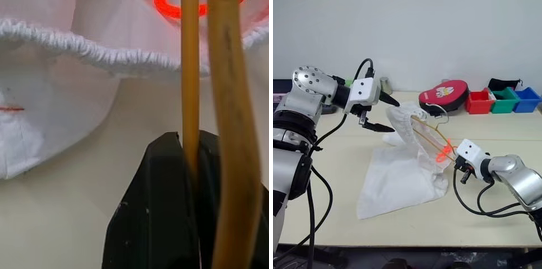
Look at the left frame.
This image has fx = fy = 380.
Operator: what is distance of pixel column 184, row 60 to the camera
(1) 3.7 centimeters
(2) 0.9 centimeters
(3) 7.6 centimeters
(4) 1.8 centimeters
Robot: (3) 7.6 centimeters
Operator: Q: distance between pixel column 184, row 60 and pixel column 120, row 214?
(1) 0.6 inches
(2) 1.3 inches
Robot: (2) 1.3 inches
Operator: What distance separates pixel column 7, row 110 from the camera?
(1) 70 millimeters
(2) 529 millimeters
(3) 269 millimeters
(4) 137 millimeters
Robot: (4) 137 millimeters
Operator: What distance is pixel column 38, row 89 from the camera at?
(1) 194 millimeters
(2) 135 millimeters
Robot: (2) 135 millimeters
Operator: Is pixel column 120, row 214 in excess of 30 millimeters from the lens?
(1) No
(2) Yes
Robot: (2) Yes
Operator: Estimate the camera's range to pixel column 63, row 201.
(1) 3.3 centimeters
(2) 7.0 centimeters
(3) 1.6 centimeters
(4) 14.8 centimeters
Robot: (4) 14.8 centimeters
